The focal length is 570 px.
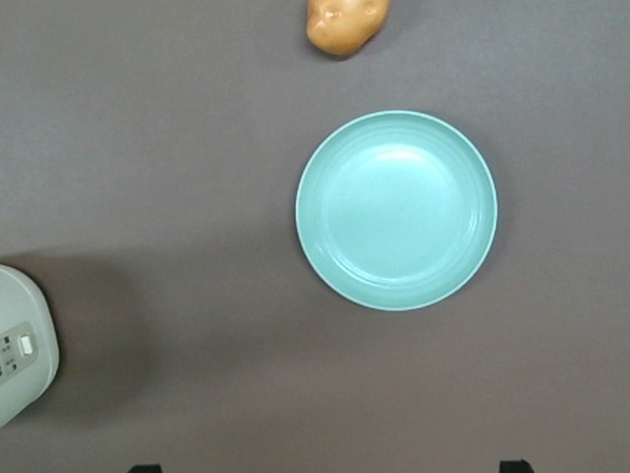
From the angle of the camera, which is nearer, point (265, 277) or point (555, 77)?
point (555, 77)

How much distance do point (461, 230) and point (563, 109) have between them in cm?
15.5

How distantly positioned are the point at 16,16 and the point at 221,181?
252mm

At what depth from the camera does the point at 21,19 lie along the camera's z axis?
59.4 centimetres

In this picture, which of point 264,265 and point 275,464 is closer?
point 264,265

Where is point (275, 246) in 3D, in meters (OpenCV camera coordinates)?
(-0.040, 0.011, 0.602)

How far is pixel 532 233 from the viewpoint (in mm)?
566

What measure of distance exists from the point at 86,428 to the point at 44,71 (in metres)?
0.389

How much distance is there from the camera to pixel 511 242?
0.570 metres

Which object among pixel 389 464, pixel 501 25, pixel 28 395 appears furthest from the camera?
pixel 389 464

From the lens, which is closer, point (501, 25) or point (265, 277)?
point (501, 25)

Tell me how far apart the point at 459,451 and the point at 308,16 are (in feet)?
1.580

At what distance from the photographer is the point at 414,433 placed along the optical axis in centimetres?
62.0

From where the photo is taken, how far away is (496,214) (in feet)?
1.784

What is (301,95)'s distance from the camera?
57.2 cm

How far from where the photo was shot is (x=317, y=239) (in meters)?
0.579

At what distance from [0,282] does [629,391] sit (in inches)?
26.04

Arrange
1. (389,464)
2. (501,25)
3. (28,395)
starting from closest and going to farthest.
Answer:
(501,25)
(28,395)
(389,464)

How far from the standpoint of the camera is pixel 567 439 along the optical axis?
0.600 metres

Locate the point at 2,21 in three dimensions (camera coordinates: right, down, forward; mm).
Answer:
(-305, -210, 596)

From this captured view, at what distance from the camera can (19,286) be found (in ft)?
1.961

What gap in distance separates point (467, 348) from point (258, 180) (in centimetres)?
28.4

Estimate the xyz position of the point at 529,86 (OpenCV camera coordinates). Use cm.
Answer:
(21.0, -14.7, 54.3)
